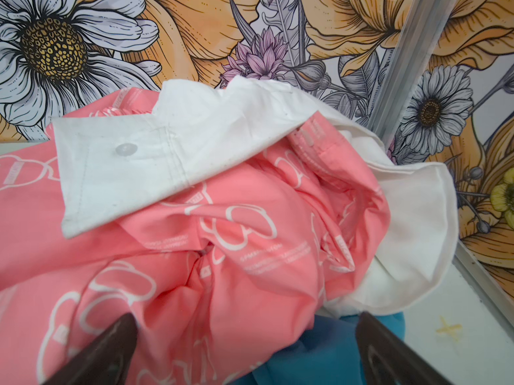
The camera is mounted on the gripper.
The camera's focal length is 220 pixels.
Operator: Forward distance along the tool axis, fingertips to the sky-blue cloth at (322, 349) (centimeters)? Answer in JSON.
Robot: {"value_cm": 1.3}
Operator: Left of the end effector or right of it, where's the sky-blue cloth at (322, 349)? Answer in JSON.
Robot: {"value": "right"}
